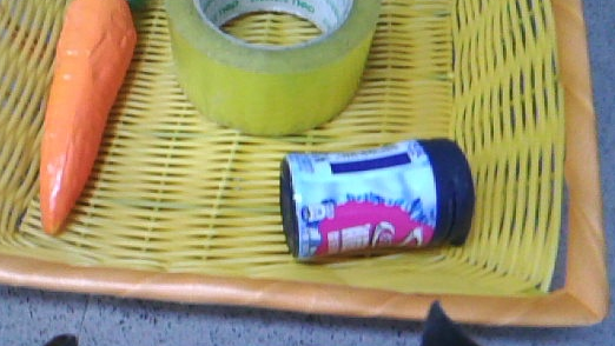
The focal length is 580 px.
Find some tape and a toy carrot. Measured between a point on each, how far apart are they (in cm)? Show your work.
Tape: at (257, 88), depth ~ 28.3 cm
Toy carrot: at (97, 38), depth ~ 30.9 cm
Offset in the image plane ~ 9.0 cm
Depth offset = 30.9 - 28.3 = 2.6 cm
Total distance = sqrt(offset in the image plane**2 + depth offset**2) = sqrt(9.0**2 + 2.6**2) = 9.4 cm
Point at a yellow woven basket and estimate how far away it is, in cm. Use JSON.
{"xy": [478, 65], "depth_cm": 31.1}
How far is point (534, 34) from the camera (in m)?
0.282
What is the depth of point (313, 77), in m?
0.278
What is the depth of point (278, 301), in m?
0.213
